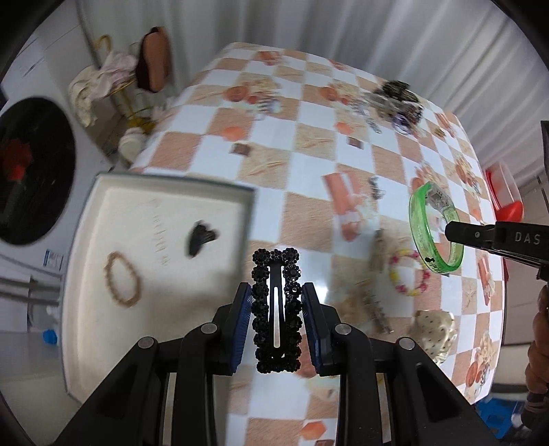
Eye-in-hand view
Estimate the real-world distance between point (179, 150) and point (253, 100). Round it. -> 15 centimeters
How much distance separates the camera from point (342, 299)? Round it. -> 22 centimeters
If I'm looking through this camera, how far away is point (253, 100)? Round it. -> 30 centimeters
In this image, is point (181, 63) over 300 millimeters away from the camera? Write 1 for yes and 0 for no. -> 1
